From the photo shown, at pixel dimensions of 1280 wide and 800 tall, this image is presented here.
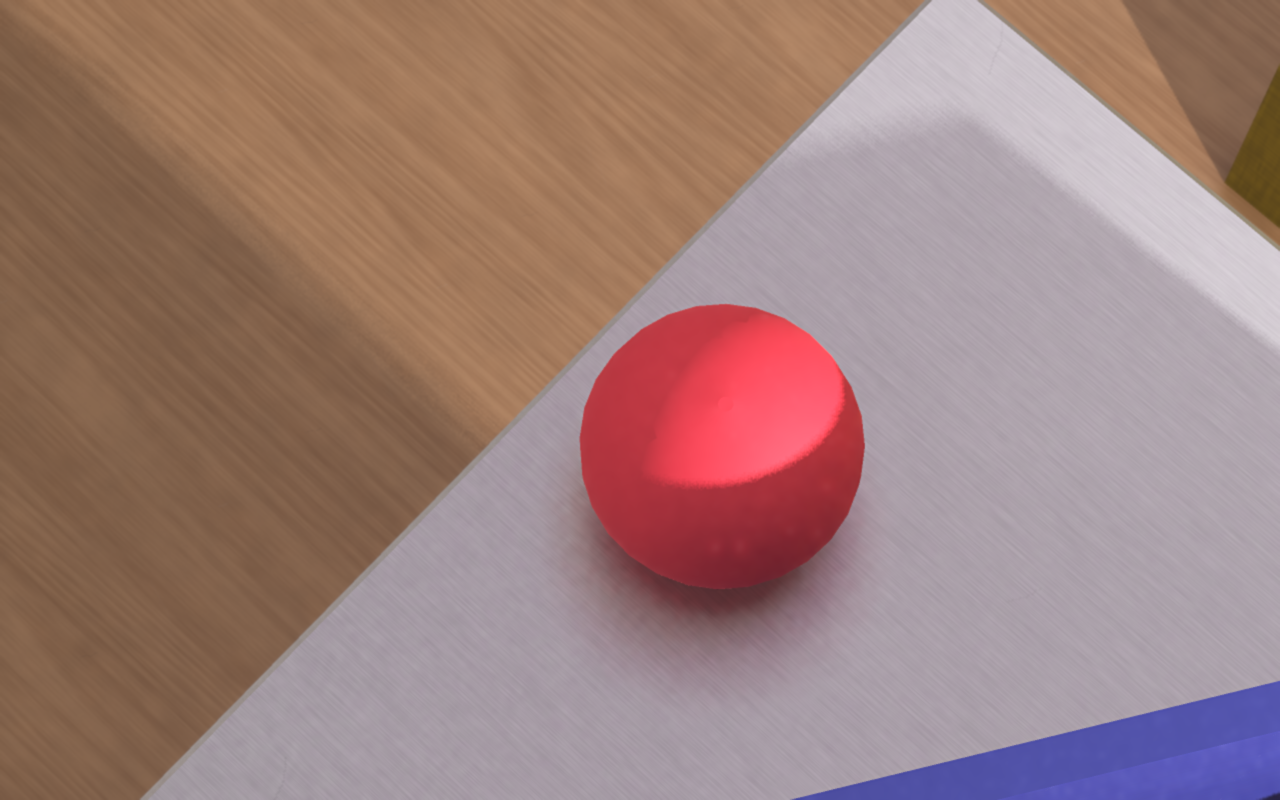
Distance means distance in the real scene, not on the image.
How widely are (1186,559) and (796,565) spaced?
10.6 cm

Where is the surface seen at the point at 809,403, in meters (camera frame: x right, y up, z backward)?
(0.040, -0.001, -0.802)

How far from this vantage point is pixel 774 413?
0.796 metres

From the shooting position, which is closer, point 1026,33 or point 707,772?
point 707,772

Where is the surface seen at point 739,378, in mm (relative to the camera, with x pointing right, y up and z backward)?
(23, 5, -798)

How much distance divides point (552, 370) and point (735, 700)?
895mm

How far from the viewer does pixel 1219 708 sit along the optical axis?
722 millimetres

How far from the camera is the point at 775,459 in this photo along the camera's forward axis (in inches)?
31.31

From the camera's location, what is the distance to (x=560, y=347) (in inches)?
68.37

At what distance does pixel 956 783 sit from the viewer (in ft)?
2.353

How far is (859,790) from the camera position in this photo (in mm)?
717

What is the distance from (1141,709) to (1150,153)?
14.9cm

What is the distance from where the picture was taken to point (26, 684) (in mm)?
1683

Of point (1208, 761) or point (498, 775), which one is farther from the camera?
point (498, 775)

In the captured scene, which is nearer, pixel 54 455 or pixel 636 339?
pixel 636 339

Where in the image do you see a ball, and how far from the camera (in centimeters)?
[722, 446], 79.3 centimeters

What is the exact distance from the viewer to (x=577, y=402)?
2.848 ft

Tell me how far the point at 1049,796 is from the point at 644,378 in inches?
5.76
